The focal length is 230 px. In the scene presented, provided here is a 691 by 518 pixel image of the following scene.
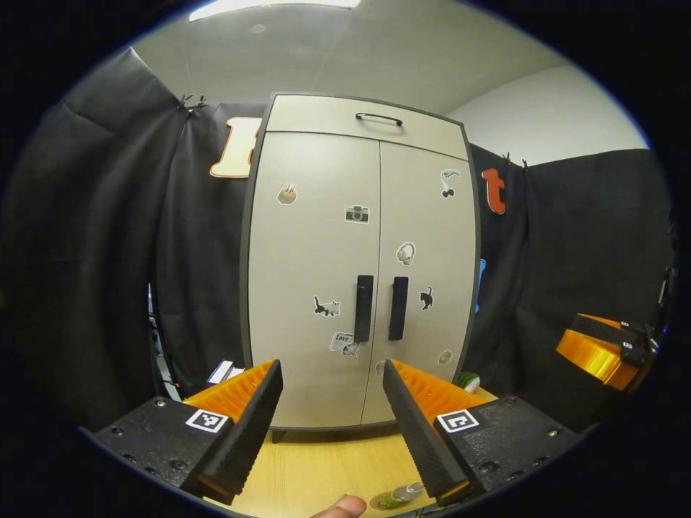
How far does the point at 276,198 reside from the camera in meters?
0.409

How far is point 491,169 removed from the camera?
2.737ft

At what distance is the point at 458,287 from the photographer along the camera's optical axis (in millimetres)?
476

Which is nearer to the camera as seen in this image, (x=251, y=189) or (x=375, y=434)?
(x=251, y=189)

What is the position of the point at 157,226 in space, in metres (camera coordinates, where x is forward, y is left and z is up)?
(0.609, 0.661, 0.137)

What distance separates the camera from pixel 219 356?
0.736 meters

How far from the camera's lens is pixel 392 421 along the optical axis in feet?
1.519

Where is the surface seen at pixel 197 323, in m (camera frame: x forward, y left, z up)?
(0.708, 0.556, -0.276)

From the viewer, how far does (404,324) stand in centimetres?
45.4

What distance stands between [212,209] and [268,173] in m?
0.435

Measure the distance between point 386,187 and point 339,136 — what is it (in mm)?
165

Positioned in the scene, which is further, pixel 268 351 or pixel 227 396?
pixel 268 351

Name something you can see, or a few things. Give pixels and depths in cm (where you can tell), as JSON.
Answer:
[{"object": "bottle", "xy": [399, 496]}, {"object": "cabinet", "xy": [358, 265], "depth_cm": 43.8}]

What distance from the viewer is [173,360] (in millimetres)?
640

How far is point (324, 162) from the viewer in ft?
1.394

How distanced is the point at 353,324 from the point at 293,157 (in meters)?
0.398

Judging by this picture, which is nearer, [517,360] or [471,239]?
[471,239]

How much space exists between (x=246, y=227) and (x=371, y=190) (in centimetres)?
25.8
